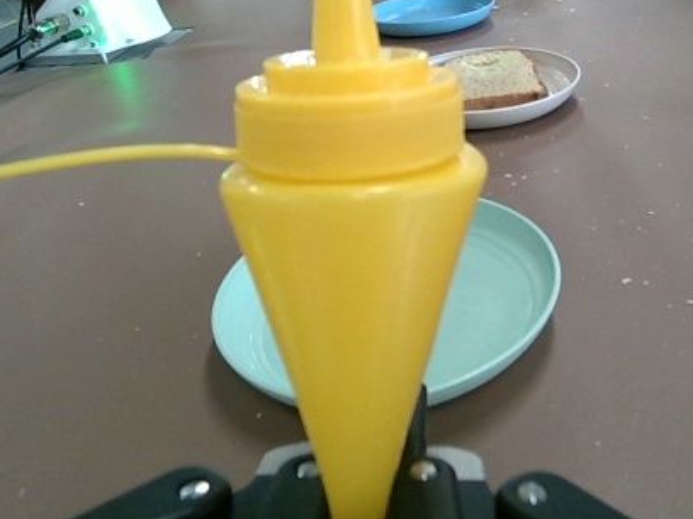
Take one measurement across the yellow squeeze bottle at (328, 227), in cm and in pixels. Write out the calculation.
True size ≈ 3.8 cm
Opposite edges: (225, 201), (456, 261)
Apparent size = √((456 − 225)² + (261 − 201)²) = 239 px
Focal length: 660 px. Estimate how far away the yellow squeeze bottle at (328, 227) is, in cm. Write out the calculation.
Distance = focal length × true size / apparent size = 660 × 3.8 / 239 = 10.5 cm
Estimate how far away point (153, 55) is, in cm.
100.6
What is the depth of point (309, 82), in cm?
9.9
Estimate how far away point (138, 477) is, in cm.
30.4
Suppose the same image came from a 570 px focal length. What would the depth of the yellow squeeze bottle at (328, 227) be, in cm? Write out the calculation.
Distance = focal length × true size / apparent size = 570 × 3.8 / 239 = 9.1 cm
